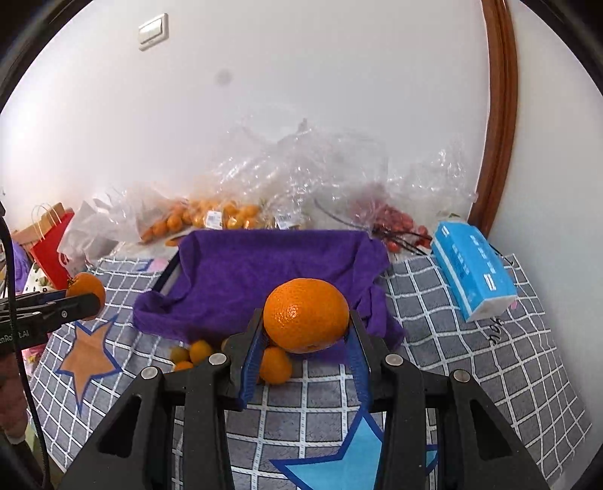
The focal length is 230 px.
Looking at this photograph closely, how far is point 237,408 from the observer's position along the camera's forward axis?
60 mm

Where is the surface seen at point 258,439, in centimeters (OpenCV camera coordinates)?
(-4.8, 18.4, 17.7)

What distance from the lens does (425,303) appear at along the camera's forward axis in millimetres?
291

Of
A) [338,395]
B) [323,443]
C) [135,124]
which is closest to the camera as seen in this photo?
[323,443]

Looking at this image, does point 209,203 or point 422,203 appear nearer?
point 422,203

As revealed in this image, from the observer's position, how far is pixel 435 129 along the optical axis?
15.68 inches

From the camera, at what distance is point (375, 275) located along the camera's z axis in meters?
0.302

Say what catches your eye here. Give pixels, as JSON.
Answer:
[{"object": "red paper bag", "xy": [53, 249]}]

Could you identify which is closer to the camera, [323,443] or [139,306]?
[323,443]

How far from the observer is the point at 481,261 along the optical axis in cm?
25.9

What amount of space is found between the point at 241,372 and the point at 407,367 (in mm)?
56

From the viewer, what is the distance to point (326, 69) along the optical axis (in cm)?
34.6

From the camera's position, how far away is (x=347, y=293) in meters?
0.318

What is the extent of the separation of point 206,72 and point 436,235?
0.558m

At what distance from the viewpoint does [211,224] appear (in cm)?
45.8

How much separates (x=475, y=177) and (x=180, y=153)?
73.9 centimetres

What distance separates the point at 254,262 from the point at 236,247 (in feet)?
0.178

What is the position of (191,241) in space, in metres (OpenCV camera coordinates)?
(-0.212, -0.028, 0.393)
